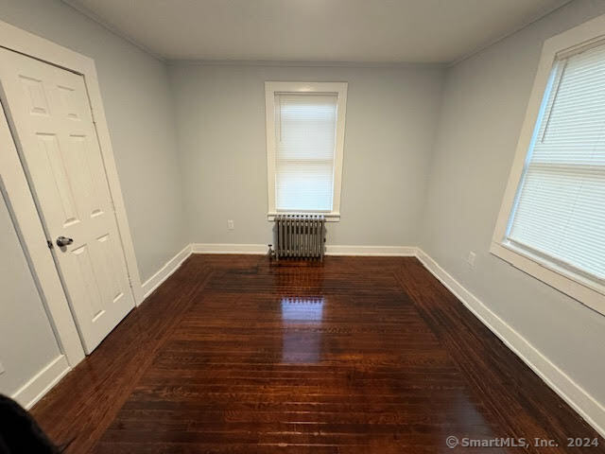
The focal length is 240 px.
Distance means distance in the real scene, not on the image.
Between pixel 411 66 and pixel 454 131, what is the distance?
3.21 feet

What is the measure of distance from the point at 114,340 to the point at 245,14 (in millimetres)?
2890

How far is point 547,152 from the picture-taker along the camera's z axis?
72.4 inches

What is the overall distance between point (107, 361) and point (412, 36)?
379 centimetres

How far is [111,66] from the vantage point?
216 cm

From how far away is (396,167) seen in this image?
3.41 meters

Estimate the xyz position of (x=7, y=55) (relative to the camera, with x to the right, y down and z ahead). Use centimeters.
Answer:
(-169, -98, 139)

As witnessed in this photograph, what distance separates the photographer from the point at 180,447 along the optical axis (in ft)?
4.42

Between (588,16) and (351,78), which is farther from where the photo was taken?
(351,78)

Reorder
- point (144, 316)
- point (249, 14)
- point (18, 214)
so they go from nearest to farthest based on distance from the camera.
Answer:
point (18, 214) → point (249, 14) → point (144, 316)

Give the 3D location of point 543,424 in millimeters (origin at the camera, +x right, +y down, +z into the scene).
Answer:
(1463, 1199, 1479)

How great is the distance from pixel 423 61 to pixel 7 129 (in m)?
3.83

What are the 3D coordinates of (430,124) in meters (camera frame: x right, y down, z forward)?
(1.71, -1.37, 3.25)

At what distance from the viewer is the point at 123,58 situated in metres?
2.30

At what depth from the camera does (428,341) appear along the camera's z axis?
2.11 m

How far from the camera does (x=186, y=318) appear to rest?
235cm

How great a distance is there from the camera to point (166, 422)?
4.82 ft

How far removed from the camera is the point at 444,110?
311cm

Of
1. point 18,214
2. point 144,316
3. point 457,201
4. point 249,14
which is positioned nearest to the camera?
point 18,214

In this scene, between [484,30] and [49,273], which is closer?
[49,273]

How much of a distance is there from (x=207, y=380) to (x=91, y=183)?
179 cm

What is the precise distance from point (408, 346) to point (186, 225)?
324cm

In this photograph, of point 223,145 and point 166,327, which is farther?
point 223,145
